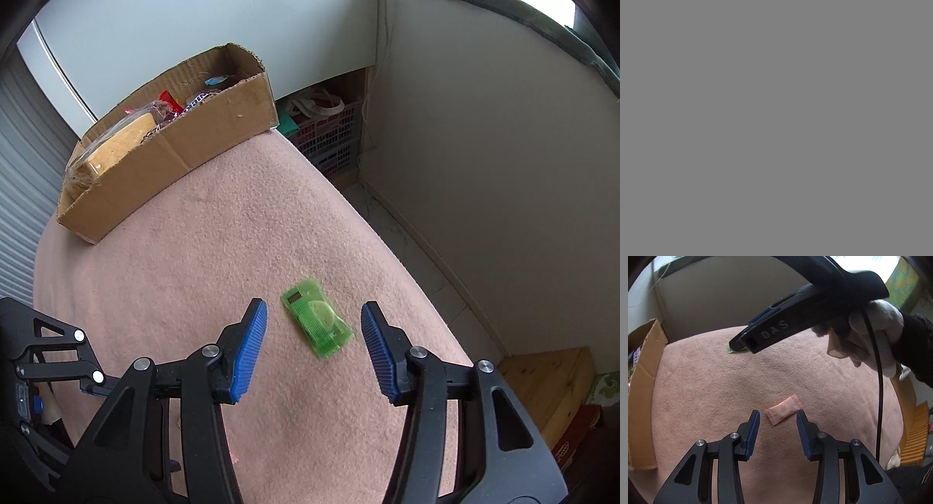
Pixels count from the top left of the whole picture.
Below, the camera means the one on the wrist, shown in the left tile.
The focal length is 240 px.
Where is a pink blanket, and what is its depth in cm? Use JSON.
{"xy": [201, 248], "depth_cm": 17.0}
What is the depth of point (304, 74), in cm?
42.8
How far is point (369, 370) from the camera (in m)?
0.127
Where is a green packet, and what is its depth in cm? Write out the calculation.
Position in the image: (316, 324)
Opposite edges: (301, 329), (332, 307)
Span in pixels = sqrt((332 - 301)^2 + (329 - 307)^2) = 38 px
True span: about 2.2 cm
Distance from the camera = focal length * true span / span in pixels = 240 * 2.2 / 38 = 13.9 cm
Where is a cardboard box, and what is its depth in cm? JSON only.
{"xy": [181, 127], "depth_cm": 15.7}
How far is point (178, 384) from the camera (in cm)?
6.1
